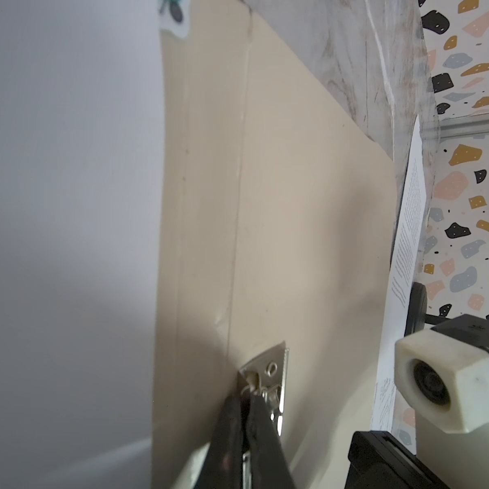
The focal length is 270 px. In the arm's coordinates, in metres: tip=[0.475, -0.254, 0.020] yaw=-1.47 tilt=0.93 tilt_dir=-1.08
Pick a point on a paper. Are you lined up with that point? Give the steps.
Paper: pixel (14, 126)
Spot straight below the gripper: (232, 407)
Gap right in the picture ≈ -0.053 m
Gap up in the picture ≈ 0.078 m
Picture right, in the arm's axes = (cos(yaw), sin(yaw)) = (cos(-1.47), sin(-1.47)) = (0.101, -0.995)
Picture up, in the arm's axes = (-sin(yaw), cos(yaw)) = (0.995, 0.101)
Move = gap right × picture right + gap up × picture up = -0.053 × (0.101, -0.995) + 0.078 × (0.995, 0.101) = (0.072, 0.061) m
Target = tip + move = (0.475, -0.254) + (0.072, 0.061) = (0.547, -0.193) m
Length of the move = √(0.072² + 0.061²) = 0.094 m
Lined up (within 0.02 m)? 0.094 ≥ 0.02, so no
